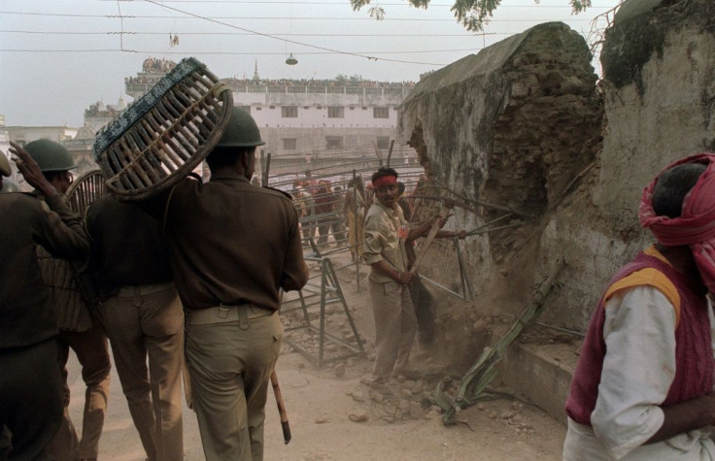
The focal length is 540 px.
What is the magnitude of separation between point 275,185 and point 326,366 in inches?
231

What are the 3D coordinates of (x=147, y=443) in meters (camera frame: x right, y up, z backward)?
(-1.30, -1.32, -3.35)

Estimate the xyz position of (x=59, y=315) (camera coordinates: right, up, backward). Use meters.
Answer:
(-1.71, -0.49, -3.10)

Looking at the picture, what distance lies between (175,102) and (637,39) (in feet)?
9.59

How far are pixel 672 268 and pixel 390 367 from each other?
12.1 ft

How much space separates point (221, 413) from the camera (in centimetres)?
236

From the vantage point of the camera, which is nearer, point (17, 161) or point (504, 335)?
point (17, 161)

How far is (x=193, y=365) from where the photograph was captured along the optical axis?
2383mm

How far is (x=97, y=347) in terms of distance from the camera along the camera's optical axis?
3422 millimetres

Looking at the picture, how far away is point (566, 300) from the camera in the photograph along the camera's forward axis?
13.7ft

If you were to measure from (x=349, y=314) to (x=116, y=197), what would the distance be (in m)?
3.89

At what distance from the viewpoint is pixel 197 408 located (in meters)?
2.43

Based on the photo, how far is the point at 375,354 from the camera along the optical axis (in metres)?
5.82

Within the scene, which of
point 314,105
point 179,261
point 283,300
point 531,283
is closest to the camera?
point 179,261

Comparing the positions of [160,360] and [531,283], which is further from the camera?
[531,283]

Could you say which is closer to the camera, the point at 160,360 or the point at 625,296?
the point at 625,296

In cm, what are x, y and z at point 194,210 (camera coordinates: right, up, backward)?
(-67, 8, -224)

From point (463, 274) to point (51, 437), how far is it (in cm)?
388

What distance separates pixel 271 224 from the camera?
2.38 meters

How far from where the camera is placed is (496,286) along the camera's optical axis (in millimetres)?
5082

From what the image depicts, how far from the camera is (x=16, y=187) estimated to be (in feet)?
14.4

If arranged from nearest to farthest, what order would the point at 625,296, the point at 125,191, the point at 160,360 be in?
the point at 625,296 < the point at 125,191 < the point at 160,360

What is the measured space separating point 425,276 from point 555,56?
324cm
